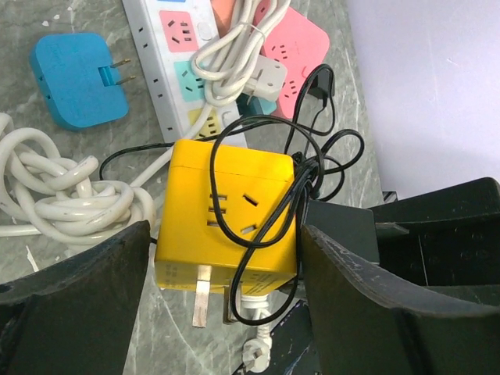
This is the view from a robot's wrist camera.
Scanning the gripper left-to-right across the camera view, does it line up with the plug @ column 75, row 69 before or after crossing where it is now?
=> Before
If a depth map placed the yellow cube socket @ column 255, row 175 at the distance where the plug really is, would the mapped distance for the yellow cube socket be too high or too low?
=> Too high
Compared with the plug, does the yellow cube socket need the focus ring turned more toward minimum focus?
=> Yes
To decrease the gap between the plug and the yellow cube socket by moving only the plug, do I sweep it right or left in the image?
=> Right
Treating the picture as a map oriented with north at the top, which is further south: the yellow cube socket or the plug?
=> The yellow cube socket
